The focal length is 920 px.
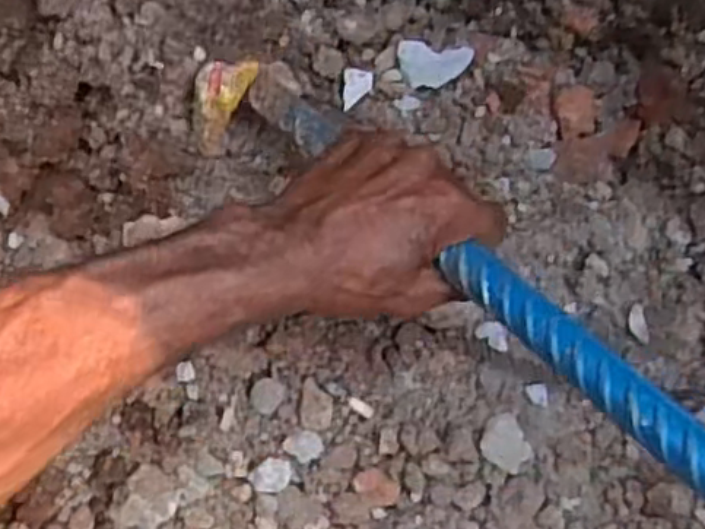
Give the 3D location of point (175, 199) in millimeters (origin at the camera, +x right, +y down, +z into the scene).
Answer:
(-111, -41, 573)

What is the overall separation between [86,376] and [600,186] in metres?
0.35

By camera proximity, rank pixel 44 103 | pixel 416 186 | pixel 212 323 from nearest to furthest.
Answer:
pixel 212 323
pixel 416 186
pixel 44 103

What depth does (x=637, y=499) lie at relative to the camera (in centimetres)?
57.0

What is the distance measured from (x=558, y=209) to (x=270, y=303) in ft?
0.80

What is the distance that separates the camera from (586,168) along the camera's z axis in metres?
0.58

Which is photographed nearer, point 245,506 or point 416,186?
point 416,186

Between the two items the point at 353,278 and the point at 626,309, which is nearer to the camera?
the point at 353,278

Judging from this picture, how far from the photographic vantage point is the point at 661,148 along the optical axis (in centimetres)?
56.8

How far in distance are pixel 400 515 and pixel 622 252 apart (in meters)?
0.21

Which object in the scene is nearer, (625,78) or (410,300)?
(410,300)

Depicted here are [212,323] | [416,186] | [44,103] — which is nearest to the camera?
[212,323]

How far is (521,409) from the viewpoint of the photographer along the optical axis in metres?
0.58

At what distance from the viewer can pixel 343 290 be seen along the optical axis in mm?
431

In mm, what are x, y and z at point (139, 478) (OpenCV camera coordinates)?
(-133, 133, 572)

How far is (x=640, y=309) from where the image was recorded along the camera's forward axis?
0.58 metres

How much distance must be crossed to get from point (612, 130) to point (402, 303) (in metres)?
0.23

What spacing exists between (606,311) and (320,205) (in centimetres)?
23.4

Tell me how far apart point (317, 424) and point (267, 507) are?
60mm

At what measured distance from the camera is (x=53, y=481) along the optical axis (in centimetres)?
54.9

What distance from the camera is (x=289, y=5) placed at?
557mm

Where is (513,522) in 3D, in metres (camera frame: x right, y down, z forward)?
(0.097, 0.156, 0.567)

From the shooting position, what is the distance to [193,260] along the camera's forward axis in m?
0.40
